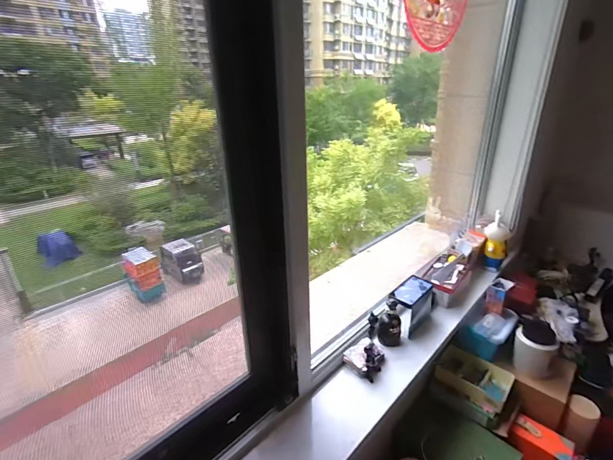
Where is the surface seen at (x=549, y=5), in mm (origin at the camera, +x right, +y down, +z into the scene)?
(781, -721, 991)

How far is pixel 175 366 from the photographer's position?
0.851 metres

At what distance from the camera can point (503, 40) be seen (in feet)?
3.531

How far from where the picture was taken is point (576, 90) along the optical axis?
1505 millimetres

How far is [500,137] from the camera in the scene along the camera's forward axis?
3.880 feet

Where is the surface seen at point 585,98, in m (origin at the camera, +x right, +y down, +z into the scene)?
(1.347, -0.635, 1.495)

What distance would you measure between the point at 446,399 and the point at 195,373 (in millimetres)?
756

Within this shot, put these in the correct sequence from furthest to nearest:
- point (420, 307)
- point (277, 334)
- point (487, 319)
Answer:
1. point (487, 319)
2. point (420, 307)
3. point (277, 334)

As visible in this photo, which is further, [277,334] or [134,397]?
[134,397]

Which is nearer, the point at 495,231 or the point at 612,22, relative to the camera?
the point at 495,231

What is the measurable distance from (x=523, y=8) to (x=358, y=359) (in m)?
1.225

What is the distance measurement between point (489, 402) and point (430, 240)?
1.826 feet

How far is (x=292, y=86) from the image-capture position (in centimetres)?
49.1

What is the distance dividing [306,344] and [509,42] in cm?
118.8

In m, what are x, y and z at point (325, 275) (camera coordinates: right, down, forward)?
(0.070, 0.158, 1.165)

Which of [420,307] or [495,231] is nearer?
[420,307]

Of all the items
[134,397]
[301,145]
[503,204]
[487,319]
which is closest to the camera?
[301,145]

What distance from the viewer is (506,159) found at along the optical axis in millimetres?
1199

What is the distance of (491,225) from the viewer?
3.798 feet

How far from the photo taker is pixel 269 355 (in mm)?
692

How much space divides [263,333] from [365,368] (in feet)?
0.890

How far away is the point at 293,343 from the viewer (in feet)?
2.241

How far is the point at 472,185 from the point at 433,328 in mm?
666
